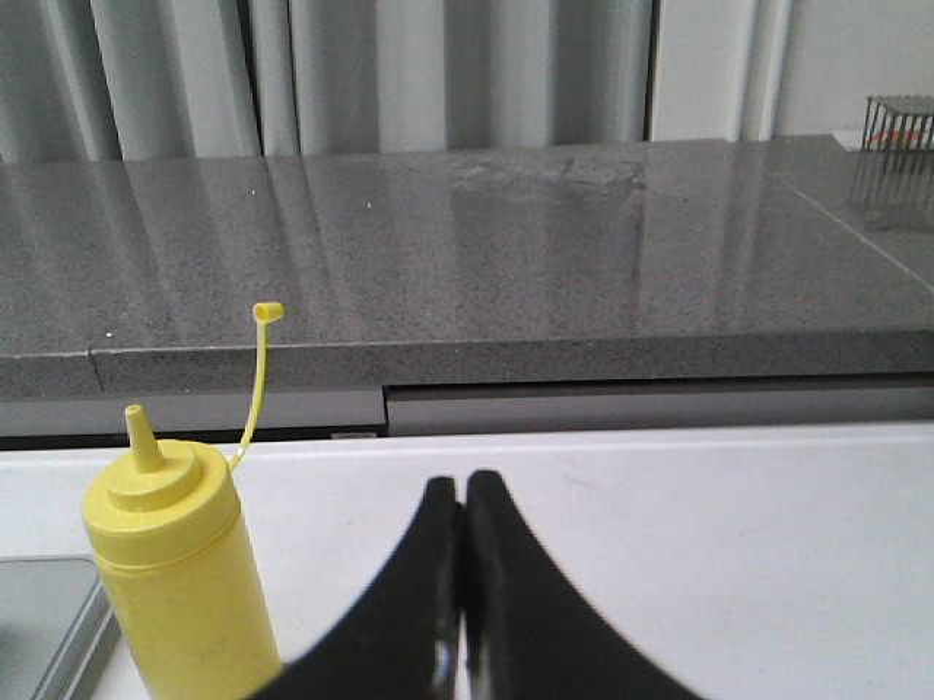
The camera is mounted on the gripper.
tcp to the bottle along the approach axis, how far
=> Depth-wise, along the approach, the bottle lies in front of the fingers by 151 millimetres.
The bottle is on the left or the right of the end effector?
=> To reach the bottle, the hand has to go left.
